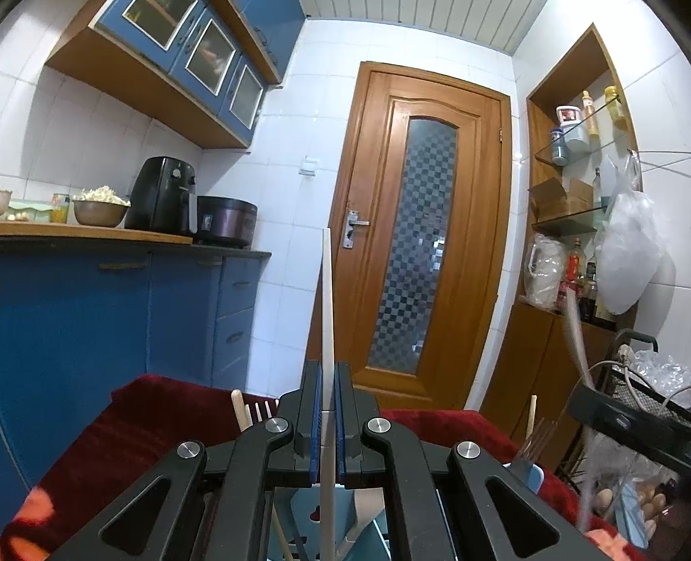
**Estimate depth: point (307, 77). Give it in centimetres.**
128.4 centimetres

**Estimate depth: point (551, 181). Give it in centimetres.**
86.0 centimetres

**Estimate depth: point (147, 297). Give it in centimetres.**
58.5 centimetres

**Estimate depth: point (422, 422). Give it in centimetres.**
38.8 centimetres

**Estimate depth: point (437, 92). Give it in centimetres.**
123.2 centimetres

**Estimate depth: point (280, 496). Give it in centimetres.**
11.3 centimetres

